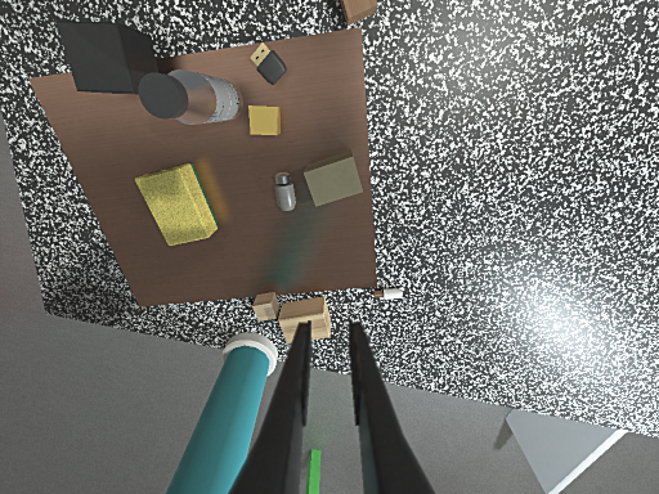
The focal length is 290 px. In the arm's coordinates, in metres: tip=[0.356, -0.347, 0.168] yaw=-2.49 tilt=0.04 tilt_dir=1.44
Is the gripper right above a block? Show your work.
Block: pixel (332, 178)
Spot straight below the gripper: (335, 180)
Offset right in the picture: about -0.004 m
Offset up in the picture: about 0.003 m
Picture right, in the arm's axes = (cos(yaw), sin(yaw)) = (cos(-2.49), sin(-2.49)) = (-0.795, -0.606)
Picture up, in the arm's axes = (-sin(yaw), cos(yaw)) = (0.606, -0.795)
Move = offset right * picture right + offset up * picture up = -0.004 * (-0.795, -0.606) + 0.003 * (0.606, -0.795) = (0.005, 0.000) m
Goal = tip + move = (0.356, -0.347) + (0.005, 0.000) = (0.361, -0.347) m
Length of the move = sqrt(0.005^2 + 0.000^2) = 0.005 m
Lined up (within 0.02 m)? 0.005 < 0.02, so yes
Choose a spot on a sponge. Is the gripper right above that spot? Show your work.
Sponge: pixel (178, 203)
Spot straight below the gripper: (335, 180)
Offset right in the picture: about -0.189 m
Offset up in the picture: about -0.030 m
Picture right, in the arm's axes = (cos(yaw), sin(yaw)) = (cos(-2.49), sin(-2.49)) = (-0.795, -0.606)
Picture up, in the arm's axes = (-sin(yaw), cos(yaw)) = (0.606, -0.795)
Move = offset right * picture right + offset up * picture up = -0.189 * (-0.795, -0.606) + (-0.030) * (0.606, -0.795) = (0.132, 0.138) m
Goal = tip + move = (0.356, -0.347) + (0.132, 0.138) = (0.488, -0.209) m
Length of the move = sqrt(0.132^2 + 0.138^2) = 0.191 m
Lined up (within 0.02 m)? 0.191 >= 0.02, so no
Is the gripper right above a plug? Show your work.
Plug: pixel (285, 192)
Spot straight below the gripper: (335, 180)
Offset right in the picture: about -0.062 m
Offset up in the picture: about -0.020 m
Picture right, in the arm's axes = (cos(yaw), sin(yaw)) = (cos(-2.49), sin(-2.49)) = (-0.795, -0.606)
Picture up, in the arm's axes = (-sin(yaw), cos(yaw)) = (0.606, -0.795)
Move = offset right * picture right + offset up * picture up = -0.062 * (-0.795, -0.606) + (-0.020) * (0.606, -0.795) = (0.037, 0.053) m
Goal = tip + move = (0.356, -0.347) + (0.037, 0.053) = (0.393, -0.294) m
Length of the move = sqrt(0.037^2 + 0.053^2) = 0.065 m
Lined up (within 0.02 m)? 0.065 >= 0.02, so no
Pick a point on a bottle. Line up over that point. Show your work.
Bottle: pixel (189, 97)
Spot straight below the gripper: (335, 180)
Offset right in the picture: about -0.114 m
Offset up in the picture: about 0.080 m
Picture right, in the arm's axes = (cos(yaw), sin(yaw)) = (cos(-2.49), sin(-2.49)) = (-0.795, -0.606)
Picture up, in the arm's axes = (-sin(yaw), cos(yaw)) = (0.606, -0.795)
Move = offset right * picture right + offset up * picture up = -0.114 * (-0.795, -0.606) + 0.080 * (0.606, -0.795) = (0.139, 0.005) m
Goal = tip + move = (0.356, -0.347) + (0.139, 0.005) = (0.495, -0.342) m
Length of the move = sqrt(0.139^2 + 0.005^2) = 0.139 m
Lined up before the move (within 0.02 m)? 0.139 >= 0.02, so no
